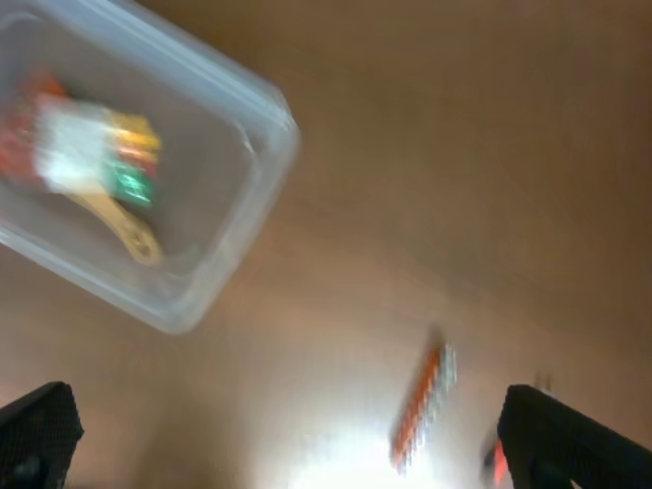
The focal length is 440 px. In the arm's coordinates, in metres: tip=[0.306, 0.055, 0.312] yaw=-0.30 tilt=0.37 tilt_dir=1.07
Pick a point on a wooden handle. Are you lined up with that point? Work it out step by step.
Wooden handle: pixel (132, 231)
Going straight down, the gripper lands at: (258, 258)
Error right in the image ≈ -0.117 m
Error up in the image ≈ 0.026 m
Image right, in the arm's axes = (cos(yaw), sin(yaw)) = (cos(-0.30), sin(-0.30)) = (0.955, -0.296)
Image up, in the arm's axes = (-sin(yaw), cos(yaw)) = (0.296, 0.955)
Move = error right × image right + error up × image up = -0.117 × (0.955, -0.296) + 0.026 × (0.296, 0.955) = (-0.104, 0.059) m
Target = tip + move = (0.306, 0.055) + (-0.104, 0.059) = (0.202, 0.114) m
Distance to move = √((-0.104)² + 0.059²) = 0.120 m
Lined up (within 0.02 m)? 0.120 ≥ 0.02, so no
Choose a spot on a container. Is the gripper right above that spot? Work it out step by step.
Container: pixel (114, 52)
Going straight down, the gripper lands at: (258, 258)
Error right in the image ≈ -0.130 m
Error up in the image ≈ 0.187 m
Image right, in the arm's axes = (cos(yaw), sin(yaw)) = (cos(-0.30), sin(-0.30)) = (0.955, -0.296)
Image up, in the arm's axes = (-sin(yaw), cos(yaw)) = (0.296, 0.955)
Move = error right × image right + error up × image up = -0.130 × (0.955, -0.296) + 0.187 × (0.296, 0.955) = (-0.069, 0.217) m
Target = tip + move = (0.306, 0.055) + (-0.069, 0.217) = (0.237, 0.272) m
Distance to move = √((-0.069)² + 0.217²) = 0.228 m
Lined up (within 0.02 m)? 0.228 ≥ 0.02, so no
